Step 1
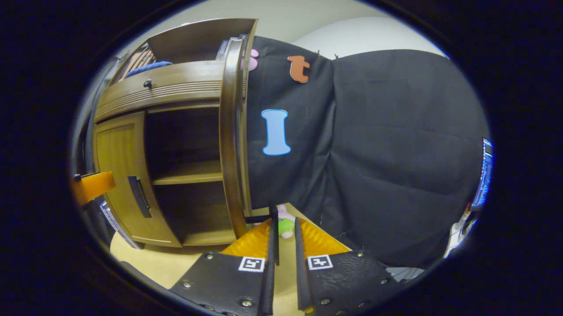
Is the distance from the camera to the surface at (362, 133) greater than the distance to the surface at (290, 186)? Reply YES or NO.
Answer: NO
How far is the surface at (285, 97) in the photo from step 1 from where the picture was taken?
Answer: 80.8 cm or so.
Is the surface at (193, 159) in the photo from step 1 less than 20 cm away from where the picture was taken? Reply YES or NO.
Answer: NO
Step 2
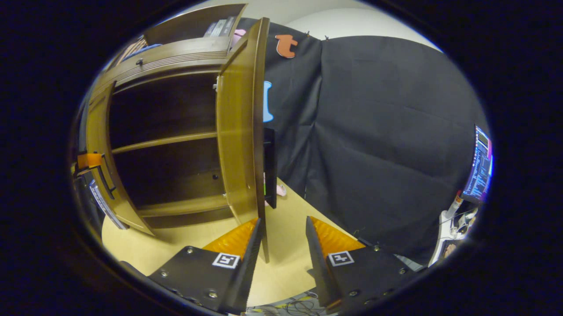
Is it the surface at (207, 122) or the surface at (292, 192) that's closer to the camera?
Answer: the surface at (207, 122)
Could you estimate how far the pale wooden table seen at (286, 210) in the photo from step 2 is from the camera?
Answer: The depth is 58.8 cm.
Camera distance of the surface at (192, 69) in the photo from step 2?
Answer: Estimated at 23.9 cm.
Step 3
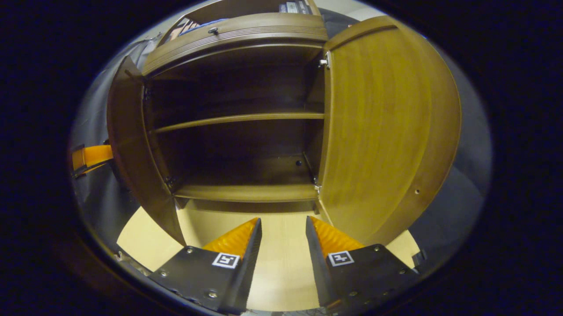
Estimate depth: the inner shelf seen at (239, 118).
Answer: The depth is 28.5 cm.
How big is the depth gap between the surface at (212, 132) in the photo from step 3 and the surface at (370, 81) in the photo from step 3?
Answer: by 50.0 cm
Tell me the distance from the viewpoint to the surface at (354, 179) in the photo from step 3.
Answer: About 20.8 cm.
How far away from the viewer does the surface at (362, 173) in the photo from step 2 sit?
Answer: Approximately 74.3 cm.
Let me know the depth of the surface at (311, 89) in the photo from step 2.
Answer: Somewhere near 87.1 cm.
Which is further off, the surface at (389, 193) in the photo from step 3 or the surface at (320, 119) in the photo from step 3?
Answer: That would be the surface at (320, 119) in the photo from step 3.
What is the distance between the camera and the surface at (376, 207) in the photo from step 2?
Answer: Close to 67.2 cm.
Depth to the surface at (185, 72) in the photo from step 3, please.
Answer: Somewhere near 35.9 cm.
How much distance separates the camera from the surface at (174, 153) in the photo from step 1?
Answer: The depth is 50.1 cm.
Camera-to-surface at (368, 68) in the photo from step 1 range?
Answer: The camera is 59.8 cm from the surface at (368, 68) in the photo from step 1.
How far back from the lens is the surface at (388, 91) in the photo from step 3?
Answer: About 10.4 cm.
